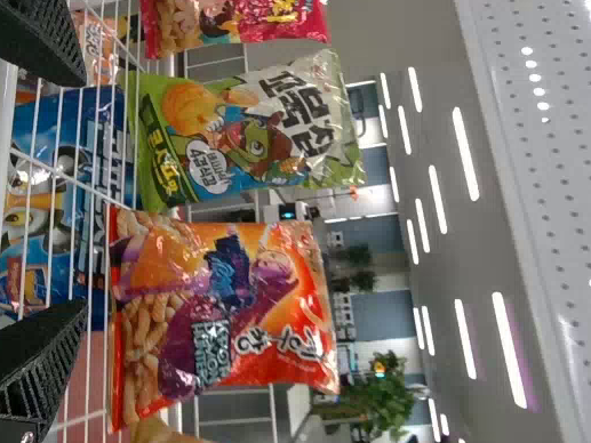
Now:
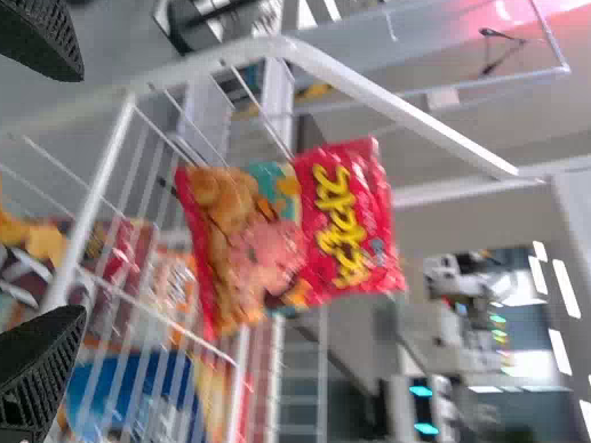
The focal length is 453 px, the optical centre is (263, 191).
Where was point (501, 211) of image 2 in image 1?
[365, 41]
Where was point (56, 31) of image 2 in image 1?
on the gripper
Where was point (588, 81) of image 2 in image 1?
out of view
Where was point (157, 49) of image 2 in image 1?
out of view
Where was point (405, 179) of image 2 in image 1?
hidden
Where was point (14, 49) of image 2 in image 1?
on the gripper
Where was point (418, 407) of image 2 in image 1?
hidden
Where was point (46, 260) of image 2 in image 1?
out of view
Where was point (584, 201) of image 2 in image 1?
out of view
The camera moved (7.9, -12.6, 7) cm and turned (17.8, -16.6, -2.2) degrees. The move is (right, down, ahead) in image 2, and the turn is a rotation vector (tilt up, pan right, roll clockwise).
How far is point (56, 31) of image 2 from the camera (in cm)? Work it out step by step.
In image 1: it moves with the camera, so can't triangulate
Depth by eye ~ 14.6 cm
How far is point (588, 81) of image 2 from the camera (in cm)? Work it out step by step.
In image 1: out of view, so can't triangulate
Depth by eye ~ 165.3 cm
